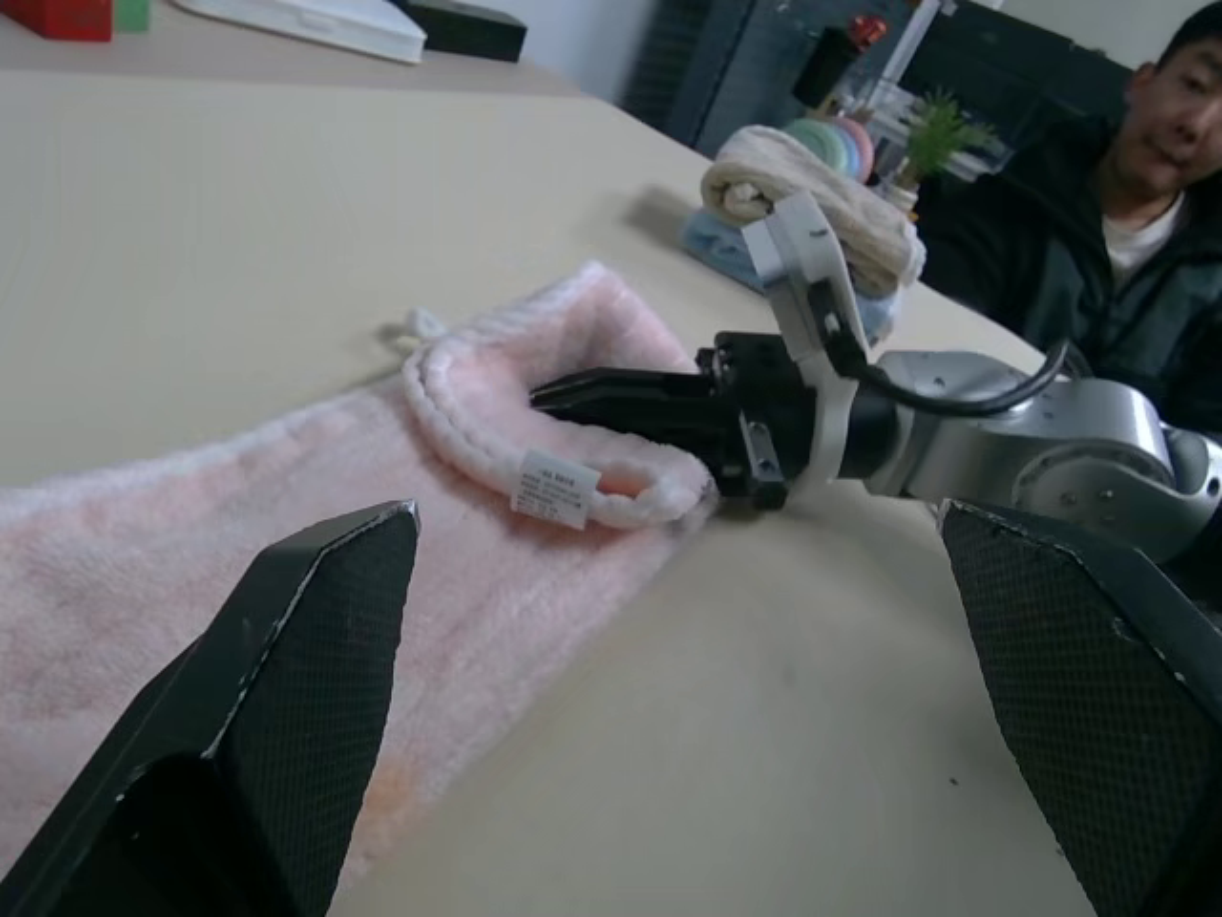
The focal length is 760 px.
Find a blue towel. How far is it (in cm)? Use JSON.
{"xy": [711, 239], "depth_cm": 54.3}
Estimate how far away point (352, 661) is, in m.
0.08
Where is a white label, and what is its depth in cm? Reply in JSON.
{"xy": [554, 491], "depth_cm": 23.3}
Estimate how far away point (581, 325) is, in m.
0.31
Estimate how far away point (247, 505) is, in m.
0.21
